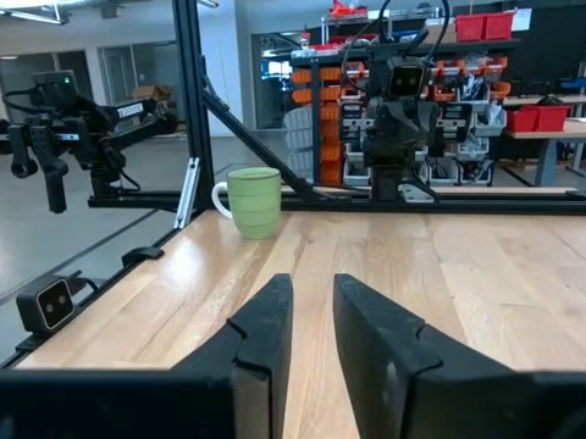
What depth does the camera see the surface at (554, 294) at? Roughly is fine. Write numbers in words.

forty-five centimetres

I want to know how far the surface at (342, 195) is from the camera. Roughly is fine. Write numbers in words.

seventy-eight centimetres

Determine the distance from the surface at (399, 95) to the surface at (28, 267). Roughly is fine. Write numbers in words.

two hundred seventy-eight centimetres

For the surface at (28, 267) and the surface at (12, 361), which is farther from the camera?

the surface at (28, 267)

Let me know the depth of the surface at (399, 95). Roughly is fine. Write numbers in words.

fifty-seven centimetres

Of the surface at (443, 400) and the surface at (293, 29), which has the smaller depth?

the surface at (443, 400)

